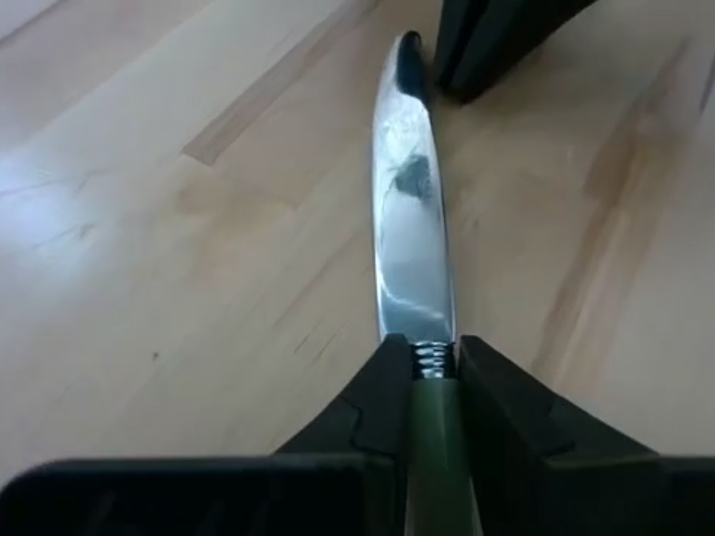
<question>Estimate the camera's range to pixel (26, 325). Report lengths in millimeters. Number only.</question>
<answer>117</answer>
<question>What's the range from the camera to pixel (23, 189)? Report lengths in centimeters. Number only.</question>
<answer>13.7</answer>
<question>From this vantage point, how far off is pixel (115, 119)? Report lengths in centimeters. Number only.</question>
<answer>14.7</answer>
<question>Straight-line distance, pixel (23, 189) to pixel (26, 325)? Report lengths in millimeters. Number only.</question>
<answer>42</answer>
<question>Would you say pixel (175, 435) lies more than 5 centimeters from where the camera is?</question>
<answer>yes</answer>
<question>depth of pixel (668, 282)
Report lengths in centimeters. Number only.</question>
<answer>10.9</answer>
